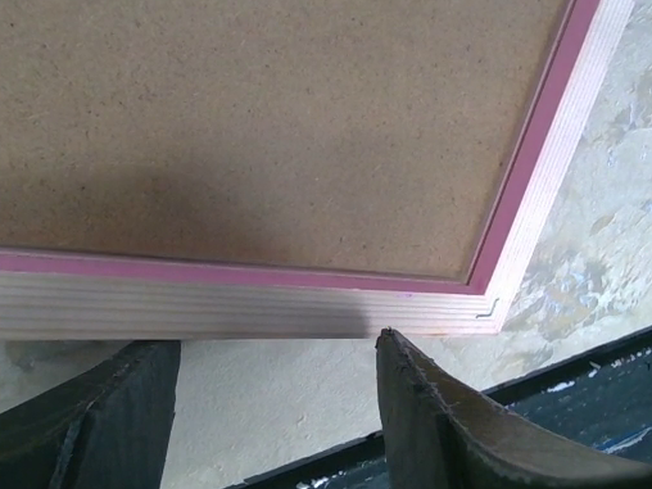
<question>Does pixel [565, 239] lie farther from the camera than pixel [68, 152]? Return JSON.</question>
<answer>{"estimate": true}</answer>
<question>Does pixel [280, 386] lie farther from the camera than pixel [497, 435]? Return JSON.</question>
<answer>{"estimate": true}</answer>
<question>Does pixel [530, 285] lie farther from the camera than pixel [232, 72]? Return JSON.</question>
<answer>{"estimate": true}</answer>
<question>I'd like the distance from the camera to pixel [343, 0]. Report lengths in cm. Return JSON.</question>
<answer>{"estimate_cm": 12.4}</answer>
